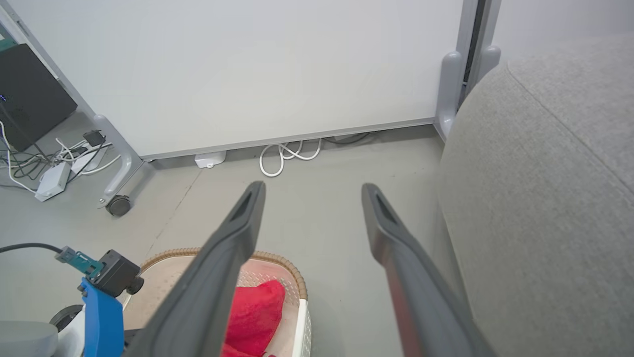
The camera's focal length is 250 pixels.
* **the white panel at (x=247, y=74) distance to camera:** 58.5 cm
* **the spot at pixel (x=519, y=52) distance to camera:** 51.3 cm
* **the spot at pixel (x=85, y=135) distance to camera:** 103.6 cm
